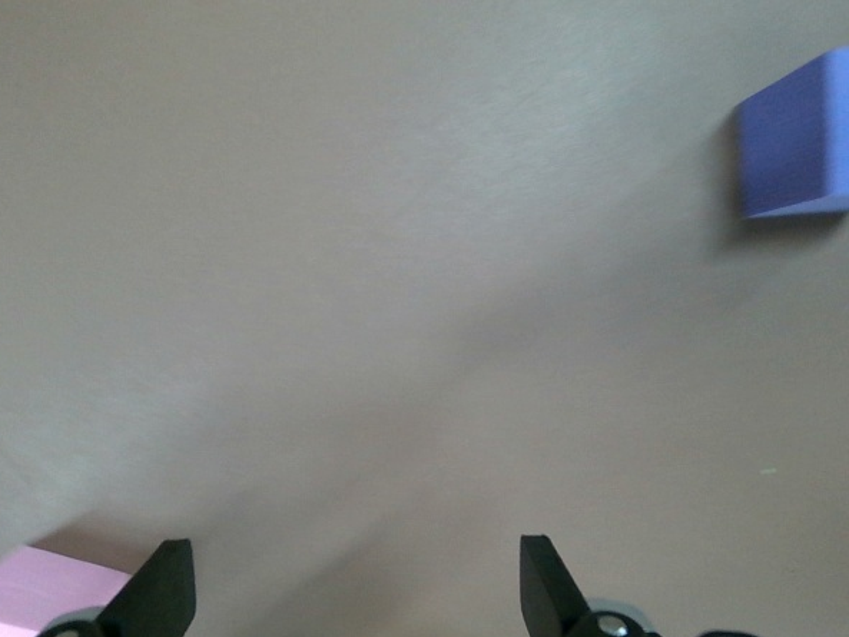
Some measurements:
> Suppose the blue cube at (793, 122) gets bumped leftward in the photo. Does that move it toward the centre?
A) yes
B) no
A)
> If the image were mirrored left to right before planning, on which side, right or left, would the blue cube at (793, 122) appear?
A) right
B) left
B)
